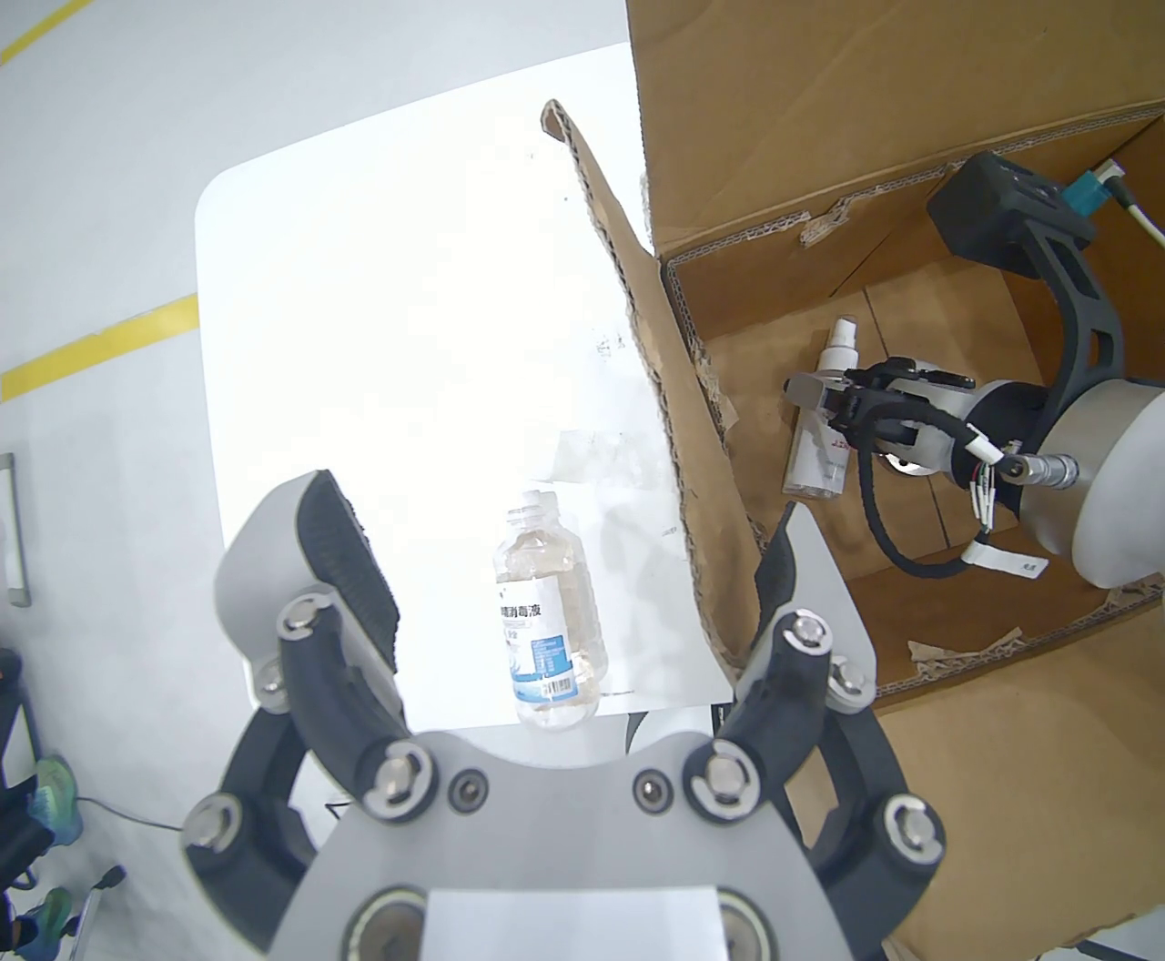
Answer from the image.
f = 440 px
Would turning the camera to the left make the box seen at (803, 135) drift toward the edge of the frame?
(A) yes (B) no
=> A
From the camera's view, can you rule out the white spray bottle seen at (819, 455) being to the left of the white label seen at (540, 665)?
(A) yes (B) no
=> A
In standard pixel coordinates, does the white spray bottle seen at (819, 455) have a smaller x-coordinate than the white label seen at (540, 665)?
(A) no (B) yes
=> A
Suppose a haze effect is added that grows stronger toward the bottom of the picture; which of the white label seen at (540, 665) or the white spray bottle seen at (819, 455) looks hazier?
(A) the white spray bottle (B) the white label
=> B
